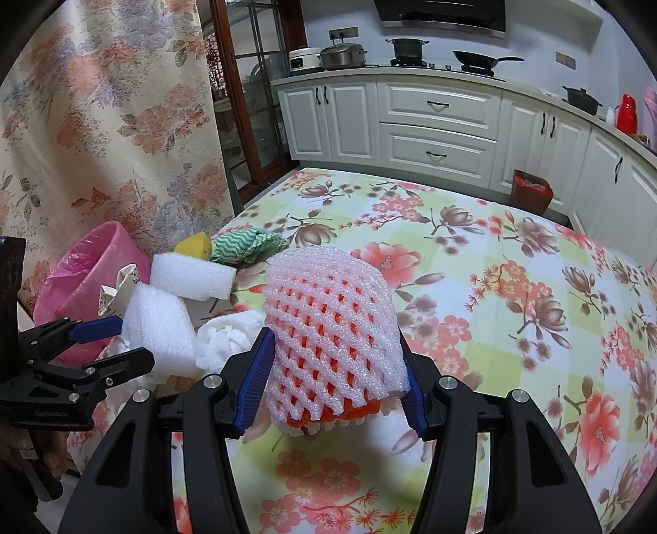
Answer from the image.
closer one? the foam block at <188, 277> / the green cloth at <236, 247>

foam block

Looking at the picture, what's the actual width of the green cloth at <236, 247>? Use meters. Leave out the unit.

0.041

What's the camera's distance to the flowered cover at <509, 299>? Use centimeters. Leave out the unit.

20.4

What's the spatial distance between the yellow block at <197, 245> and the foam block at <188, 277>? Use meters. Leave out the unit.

0.082

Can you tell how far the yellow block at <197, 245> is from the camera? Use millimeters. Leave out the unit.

281

